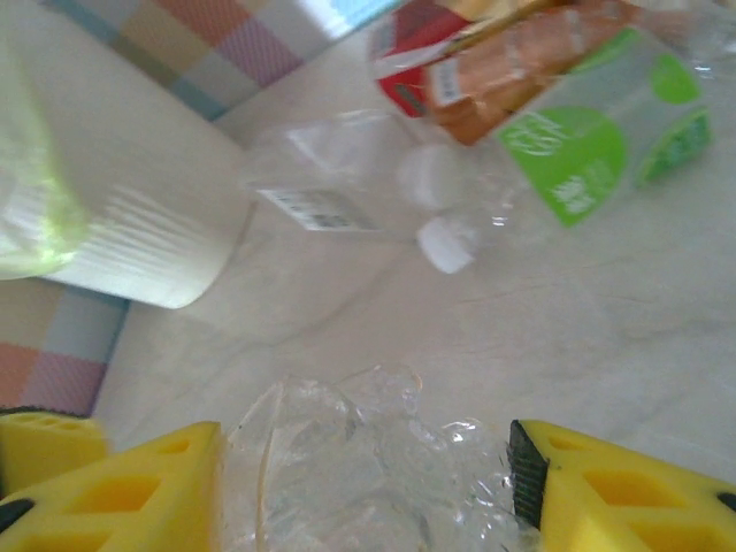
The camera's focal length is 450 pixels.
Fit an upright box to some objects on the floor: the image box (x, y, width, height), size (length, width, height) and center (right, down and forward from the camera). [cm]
- clear plastic bottle: [412, 28, 299, 246]; [13.6, 7.4, 5.9]; [9.1, -5.9, 24.0] cm

